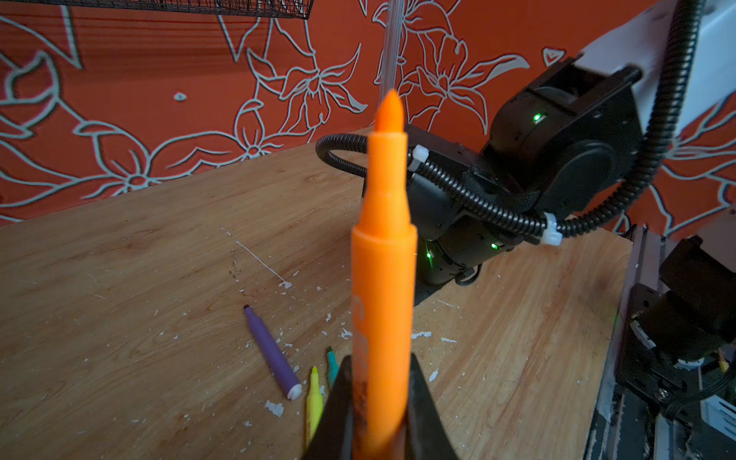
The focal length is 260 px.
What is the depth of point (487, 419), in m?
0.256
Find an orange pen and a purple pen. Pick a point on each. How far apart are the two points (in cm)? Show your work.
Orange pen: pixel (384, 232), depth ≈ 5.9 cm
Purple pen: pixel (287, 379), depth ≈ 25.7 cm
Gap across the image ≈ 16.9 cm
Depth gap = 25.7 - 5.9 = 19.8 cm
Distance = sqrt(gap across the image^2 + depth gap^2) = sqrt(16.9^2 + 19.8^2) = 26.0 cm
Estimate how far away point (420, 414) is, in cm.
7.0
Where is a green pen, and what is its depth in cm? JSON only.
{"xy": [331, 353], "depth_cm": 28.2}
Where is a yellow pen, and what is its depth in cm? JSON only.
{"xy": [315, 396], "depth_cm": 24.9}
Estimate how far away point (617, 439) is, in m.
0.252
